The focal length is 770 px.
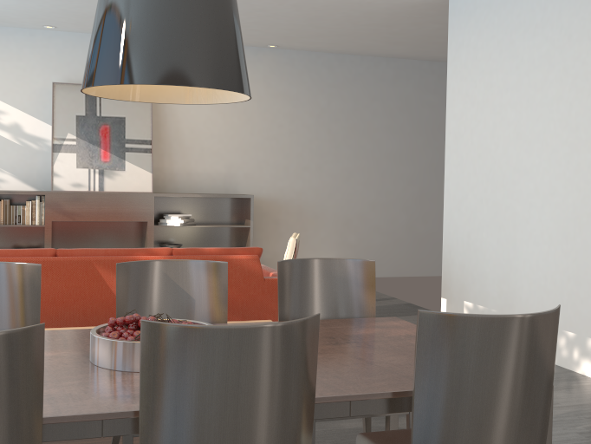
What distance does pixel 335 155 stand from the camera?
10.7 m

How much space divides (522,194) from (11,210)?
5.87m

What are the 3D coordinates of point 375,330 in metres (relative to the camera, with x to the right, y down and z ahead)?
(0.33, 0.45, 3.19)

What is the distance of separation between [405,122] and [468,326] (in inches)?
362

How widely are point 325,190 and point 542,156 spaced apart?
5051 millimetres

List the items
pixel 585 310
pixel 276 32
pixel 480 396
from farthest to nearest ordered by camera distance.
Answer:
pixel 276 32 > pixel 585 310 > pixel 480 396

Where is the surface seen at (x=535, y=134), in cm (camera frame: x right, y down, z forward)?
(189, -68, 598)

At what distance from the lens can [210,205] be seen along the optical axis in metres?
10.1

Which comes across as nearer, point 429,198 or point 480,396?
point 480,396

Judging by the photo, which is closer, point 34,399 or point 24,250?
point 34,399

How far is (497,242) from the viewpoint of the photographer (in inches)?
256

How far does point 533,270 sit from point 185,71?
4.37m

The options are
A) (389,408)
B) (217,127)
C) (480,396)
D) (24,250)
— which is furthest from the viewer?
(217,127)

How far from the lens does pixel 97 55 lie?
241cm

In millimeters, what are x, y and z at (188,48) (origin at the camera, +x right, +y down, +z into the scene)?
(-328, -534, 2356)

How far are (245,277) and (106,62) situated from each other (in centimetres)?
321

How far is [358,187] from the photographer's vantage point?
10875mm

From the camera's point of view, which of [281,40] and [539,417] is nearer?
[539,417]

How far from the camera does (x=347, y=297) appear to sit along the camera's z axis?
142 inches

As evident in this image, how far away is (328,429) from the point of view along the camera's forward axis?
4.14 m

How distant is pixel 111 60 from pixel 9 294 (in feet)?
4.19

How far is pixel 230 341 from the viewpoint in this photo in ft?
6.12

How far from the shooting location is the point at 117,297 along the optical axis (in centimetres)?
321
